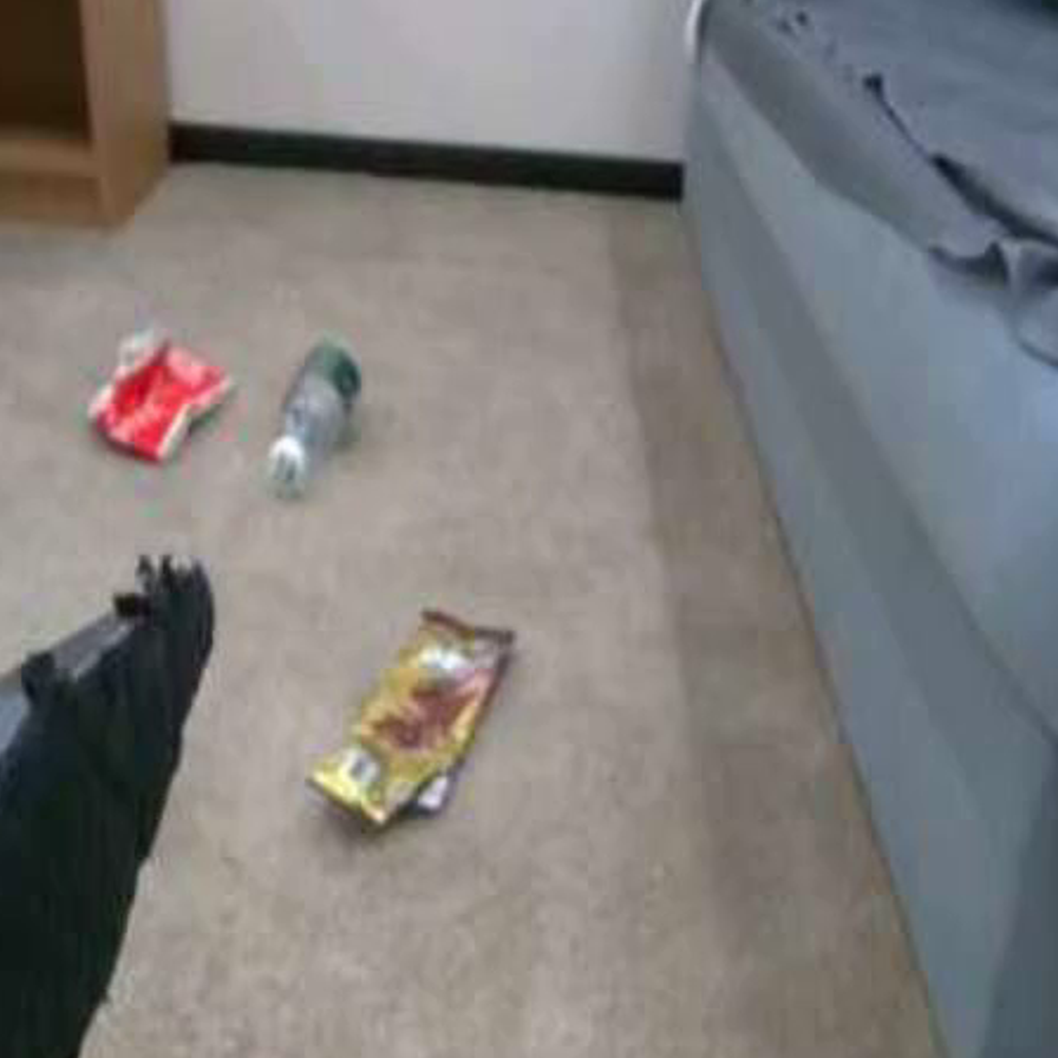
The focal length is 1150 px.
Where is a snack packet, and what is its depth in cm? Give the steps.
Position in the image: (412, 733)
Opposite edges: (377, 684), (467, 749)
Apparent size = sqrt((467 - 377)^2 + (749 - 684)^2) = 111 px
Real size ≈ 7.9 cm
Depth = focal length * real size / apparent size = 1150 * 7.9 / 111 = 81.8 cm
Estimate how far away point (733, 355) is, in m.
1.323
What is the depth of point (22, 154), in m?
1.539
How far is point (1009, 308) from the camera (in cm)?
54.0
